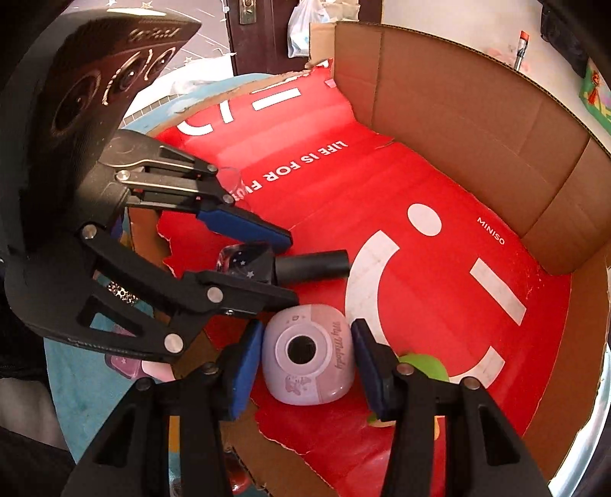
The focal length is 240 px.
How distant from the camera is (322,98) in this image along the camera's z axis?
230mm

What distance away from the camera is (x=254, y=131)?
210mm

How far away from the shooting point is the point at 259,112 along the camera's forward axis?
20.8 cm

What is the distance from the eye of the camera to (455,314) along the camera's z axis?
0.135 metres

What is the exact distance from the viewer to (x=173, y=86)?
443 millimetres

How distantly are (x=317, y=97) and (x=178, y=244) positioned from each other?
0.747ft

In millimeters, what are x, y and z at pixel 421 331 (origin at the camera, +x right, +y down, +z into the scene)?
(72, 41, 130)

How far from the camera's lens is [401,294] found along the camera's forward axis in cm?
14.2

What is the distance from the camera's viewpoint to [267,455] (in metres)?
0.088

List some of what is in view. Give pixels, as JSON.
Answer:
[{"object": "teal towel", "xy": [88, 382]}]

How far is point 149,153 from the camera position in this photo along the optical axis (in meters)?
0.088

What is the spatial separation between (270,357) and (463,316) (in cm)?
13.0

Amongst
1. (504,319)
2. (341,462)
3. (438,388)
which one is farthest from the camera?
(504,319)

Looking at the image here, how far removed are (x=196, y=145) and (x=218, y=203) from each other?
136 millimetres

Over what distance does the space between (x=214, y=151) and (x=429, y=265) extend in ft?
0.714

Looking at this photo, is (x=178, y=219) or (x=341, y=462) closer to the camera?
(x=341, y=462)

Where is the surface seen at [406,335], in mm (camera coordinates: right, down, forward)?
(61, 42, 129)

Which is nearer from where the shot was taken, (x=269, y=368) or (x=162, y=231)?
(x=269, y=368)
